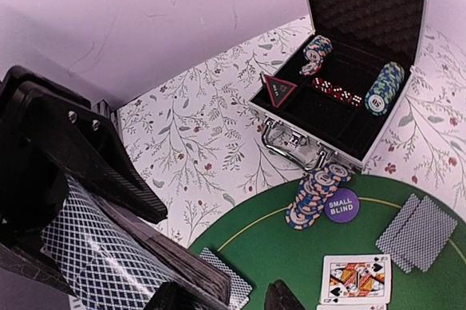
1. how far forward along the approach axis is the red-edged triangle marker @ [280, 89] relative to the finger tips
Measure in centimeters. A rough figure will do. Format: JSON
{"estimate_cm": 37}
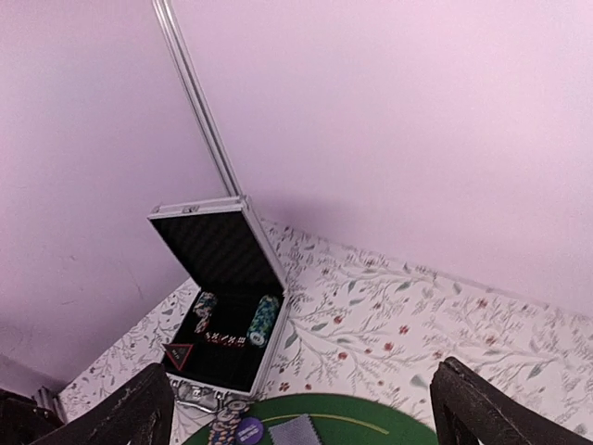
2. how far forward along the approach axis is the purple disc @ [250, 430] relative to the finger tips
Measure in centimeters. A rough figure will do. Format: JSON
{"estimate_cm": 16}
